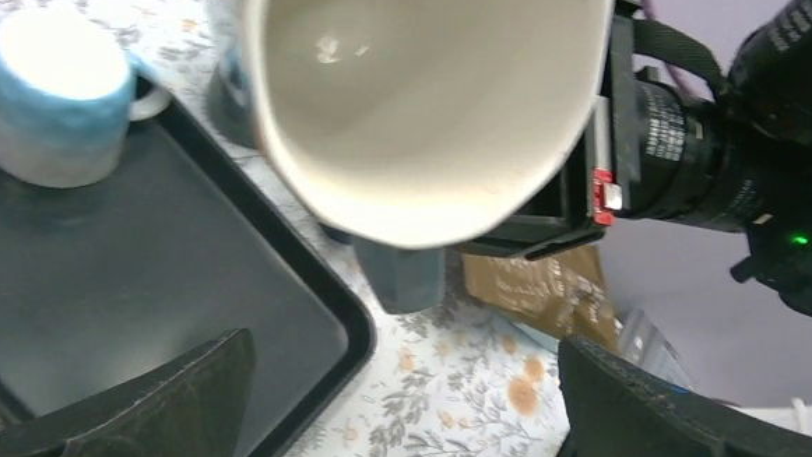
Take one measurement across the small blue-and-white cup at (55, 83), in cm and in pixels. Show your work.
Physical size ≈ 11.5 cm
Edge pixels: (53, 188), (58, 13)
Size in the image = √((58 − 53)² + (188 − 13)²) = 175 px
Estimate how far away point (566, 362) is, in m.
0.142
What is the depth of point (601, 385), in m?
0.115
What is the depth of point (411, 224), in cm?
13.3
